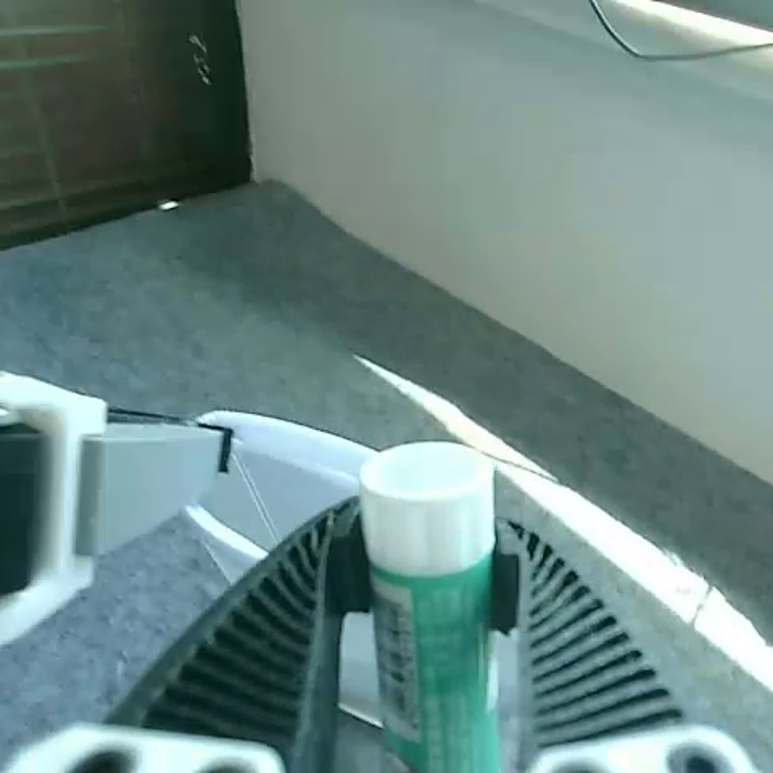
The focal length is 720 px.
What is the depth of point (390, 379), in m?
0.55
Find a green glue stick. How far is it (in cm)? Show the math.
Position in the image: (425, 491)
Edges: (375, 609), (491, 607)
Apparent span = sqrt((491 - 375)^2 + (609 - 607)^2) = 116 px
Real span: about 1.8 cm
Depth = focal length * real span / apparent span = 720 * 1.8 / 116 = 11.2 cm
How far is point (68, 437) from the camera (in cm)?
14.3
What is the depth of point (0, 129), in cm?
59.2
